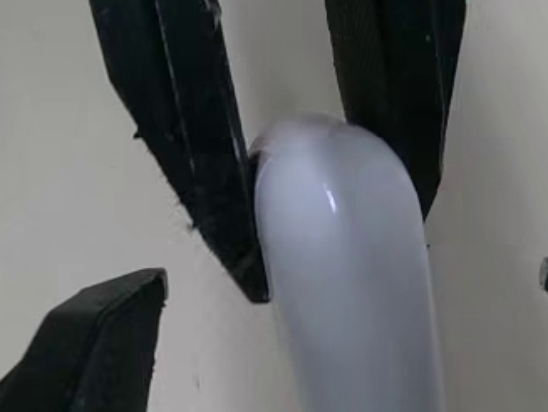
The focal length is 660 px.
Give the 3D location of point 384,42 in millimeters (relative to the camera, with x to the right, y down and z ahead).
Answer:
(15, -23, 90)

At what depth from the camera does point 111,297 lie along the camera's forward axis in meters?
0.087

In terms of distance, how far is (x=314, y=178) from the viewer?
0.080 metres

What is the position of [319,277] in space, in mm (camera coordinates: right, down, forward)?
(6, 9, 81)

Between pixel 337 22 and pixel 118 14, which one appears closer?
pixel 118 14

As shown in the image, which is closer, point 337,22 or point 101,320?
point 101,320

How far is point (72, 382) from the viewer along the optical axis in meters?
0.067

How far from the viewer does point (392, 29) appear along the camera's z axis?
0.294 feet

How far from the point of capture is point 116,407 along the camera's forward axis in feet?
0.254

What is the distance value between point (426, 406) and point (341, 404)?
0.039 ft

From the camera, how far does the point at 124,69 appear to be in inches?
3.29

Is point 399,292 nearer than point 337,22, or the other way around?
point 399,292

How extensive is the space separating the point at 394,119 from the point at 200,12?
1.25 inches

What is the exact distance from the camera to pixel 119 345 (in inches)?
3.22

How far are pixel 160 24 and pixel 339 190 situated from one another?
0.030 m

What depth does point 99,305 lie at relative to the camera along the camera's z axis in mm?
83

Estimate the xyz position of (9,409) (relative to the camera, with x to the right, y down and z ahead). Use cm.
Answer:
(-2.6, 2.0, 6.5)

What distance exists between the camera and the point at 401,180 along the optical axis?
0.084 metres

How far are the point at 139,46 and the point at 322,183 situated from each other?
0.093 ft
